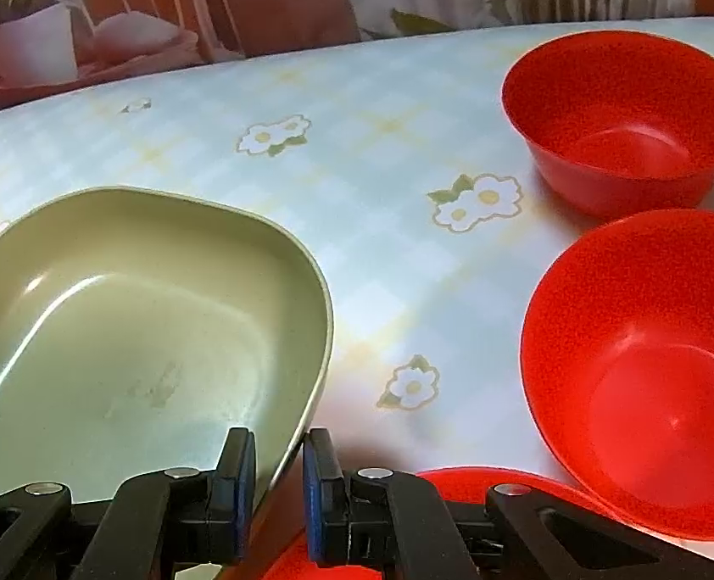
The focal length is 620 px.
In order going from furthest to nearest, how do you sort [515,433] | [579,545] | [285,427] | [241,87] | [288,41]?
[288,41] > [241,87] > [515,433] > [285,427] > [579,545]

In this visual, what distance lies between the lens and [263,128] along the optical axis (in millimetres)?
383

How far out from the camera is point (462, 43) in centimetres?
41.0

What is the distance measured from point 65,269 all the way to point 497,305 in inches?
6.70

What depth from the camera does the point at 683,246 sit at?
209 millimetres

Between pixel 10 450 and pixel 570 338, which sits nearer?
pixel 10 450

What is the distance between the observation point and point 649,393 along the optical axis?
0.700ft

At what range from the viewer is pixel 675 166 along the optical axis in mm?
283

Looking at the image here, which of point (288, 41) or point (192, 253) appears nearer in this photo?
point (192, 253)

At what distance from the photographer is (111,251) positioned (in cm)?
20.2

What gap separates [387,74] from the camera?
39.6 cm

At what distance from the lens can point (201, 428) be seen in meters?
0.172

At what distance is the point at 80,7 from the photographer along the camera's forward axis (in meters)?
0.512

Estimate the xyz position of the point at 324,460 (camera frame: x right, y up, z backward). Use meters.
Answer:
(-0.006, -0.031, -0.113)

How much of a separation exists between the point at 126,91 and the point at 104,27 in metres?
0.118

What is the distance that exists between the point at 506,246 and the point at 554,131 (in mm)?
71

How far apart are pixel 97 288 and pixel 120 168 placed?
217 millimetres

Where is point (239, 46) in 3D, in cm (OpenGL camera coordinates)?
(-10.3, 22.4, -54.5)

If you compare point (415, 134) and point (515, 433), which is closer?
point (515, 433)

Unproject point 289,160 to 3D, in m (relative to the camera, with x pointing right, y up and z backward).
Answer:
(-0.038, 0.074, -0.356)

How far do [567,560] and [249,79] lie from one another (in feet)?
1.374

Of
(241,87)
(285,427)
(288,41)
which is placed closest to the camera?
(285,427)
